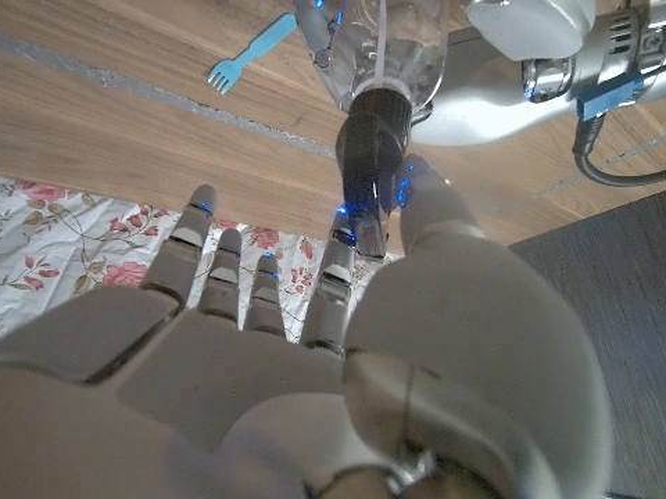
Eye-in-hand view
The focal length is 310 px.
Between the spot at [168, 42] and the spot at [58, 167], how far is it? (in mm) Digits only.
283
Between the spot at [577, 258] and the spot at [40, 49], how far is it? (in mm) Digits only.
2305
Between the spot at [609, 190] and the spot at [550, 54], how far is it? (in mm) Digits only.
609
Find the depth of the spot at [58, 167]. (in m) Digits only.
0.42
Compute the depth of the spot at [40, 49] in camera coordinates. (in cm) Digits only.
27
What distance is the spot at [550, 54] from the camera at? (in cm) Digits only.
18
